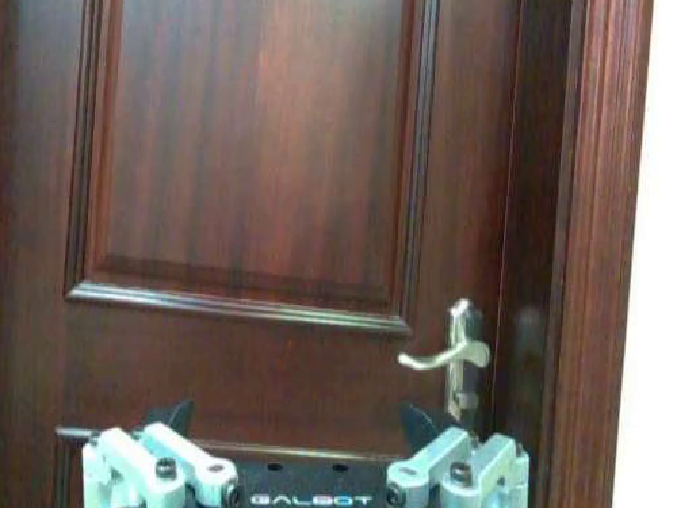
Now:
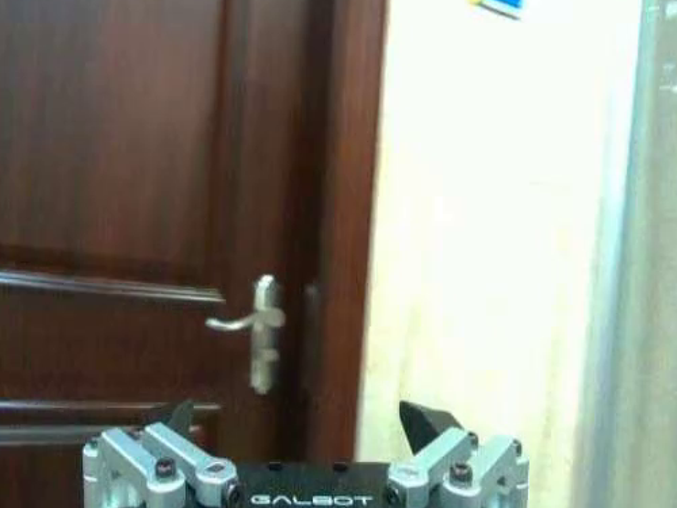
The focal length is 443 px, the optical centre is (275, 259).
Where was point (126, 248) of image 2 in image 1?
[299, 267]
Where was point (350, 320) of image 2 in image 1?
[599, 365]
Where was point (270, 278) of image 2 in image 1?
[469, 304]
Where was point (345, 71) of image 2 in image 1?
[592, 30]
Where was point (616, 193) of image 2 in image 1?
out of view
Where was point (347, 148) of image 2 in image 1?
[594, 133]
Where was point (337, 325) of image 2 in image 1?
[582, 372]
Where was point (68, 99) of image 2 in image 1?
[237, 99]
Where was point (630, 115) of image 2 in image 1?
out of view
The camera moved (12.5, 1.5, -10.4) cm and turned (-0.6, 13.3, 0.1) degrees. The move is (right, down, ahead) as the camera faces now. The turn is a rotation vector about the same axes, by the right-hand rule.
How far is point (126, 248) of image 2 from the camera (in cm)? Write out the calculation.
Same point in image 1: (299, 267)
Lens distortion: small
With the camera's turn undone = (299, 267) rotated by (0.6, -13.3, -0.1) degrees = (195, 262)
Shift in x = 195 - 126 = 69 px
Pixels from centre = 195 - 275 = -80 px
Depth = (focal length × move right - pixels from centre × move ahead) / shift = (443 × 12.5 - (-80) × (-10.4)) / 69 = (5537.5 - 832) / 69 = 4705.5 / 69 = 68.2 cm
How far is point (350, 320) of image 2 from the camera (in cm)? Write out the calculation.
Same point in image 1: (599, 365)
Lens distortion: small, but non-square pixels can throw off triangulation
Depth by eye ≈ 65.5 cm
